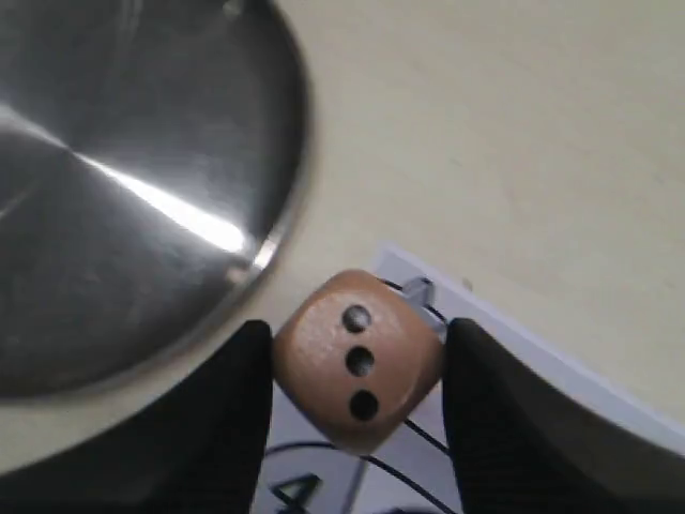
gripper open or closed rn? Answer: partly open, closed around an object
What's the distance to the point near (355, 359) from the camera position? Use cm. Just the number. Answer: 10.1
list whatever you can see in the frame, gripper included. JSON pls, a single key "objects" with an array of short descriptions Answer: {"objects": ["black gripper fingers", "orange-brown rounded object with three dark spots", "round shiny metal dish or lid", "white sheet or board with black markings", "pale tabletop"]}
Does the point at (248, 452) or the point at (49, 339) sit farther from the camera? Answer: point at (49, 339)
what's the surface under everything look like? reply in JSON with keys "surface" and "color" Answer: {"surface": "flat, smooth tabletop", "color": "pale beige"}
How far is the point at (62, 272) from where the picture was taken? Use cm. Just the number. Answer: 27.1
